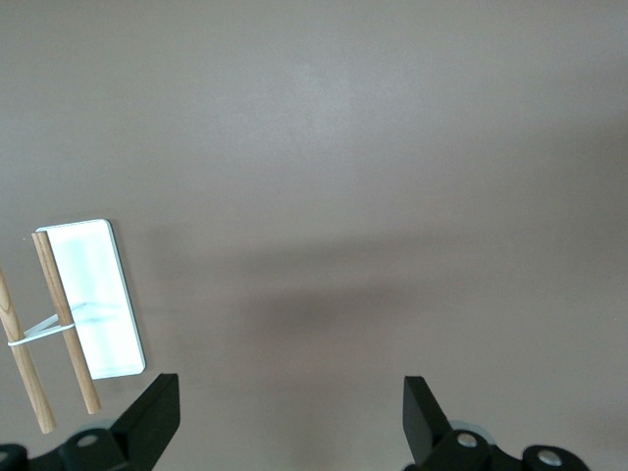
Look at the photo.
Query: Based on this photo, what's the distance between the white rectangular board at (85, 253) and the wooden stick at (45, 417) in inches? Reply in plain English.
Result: Measured in 3D, the distance from the white rectangular board at (85, 253) to the wooden stick at (45, 417) is 8.5 inches.
